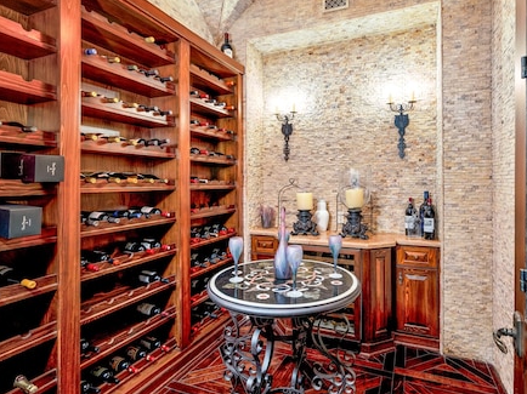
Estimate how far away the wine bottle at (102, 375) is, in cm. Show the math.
Endpoints: (89, 373), (116, 375)
Physical span ≈ 18.9 cm
Apparent span = √((116 − 89)² + (375 − 373)²) = 27 px
Focal length ≈ 310 px
Depth = focal length × physical span ÷ apparent span = 310 × 18.9 ÷ 27 = 217.0 cm
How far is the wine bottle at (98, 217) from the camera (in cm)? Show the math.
Endpoints: (81, 218), (119, 217)
Physical span ≈ 28.1 cm
Apparent span = √((119 − 81)² + (218 − 217)²) = 38 px
Depth = focal length × physical span ÷ apparent span = 310 × 28.1 ÷ 38 = 229.2 cm
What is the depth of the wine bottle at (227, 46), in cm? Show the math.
Endpoints: (224, 32), (231, 58)
Physical span ≈ 32.8 cm
Apparent span = √((231 − 224)² + (58 − 32)²) = 27 px
Depth = focal length × physical span ÷ apparent span = 310 × 32.8 ÷ 27 = 376.6 cm
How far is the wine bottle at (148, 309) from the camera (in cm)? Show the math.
Endpoints: (136, 307), (160, 312)
Physical span ≈ 20.7 cm
Apparent span = √((160 − 136)² + (312 − 307)²) = 25 px
Depth = focal length × physical span ÷ apparent span = 310 × 20.7 ÷ 25 = 256.7 cm
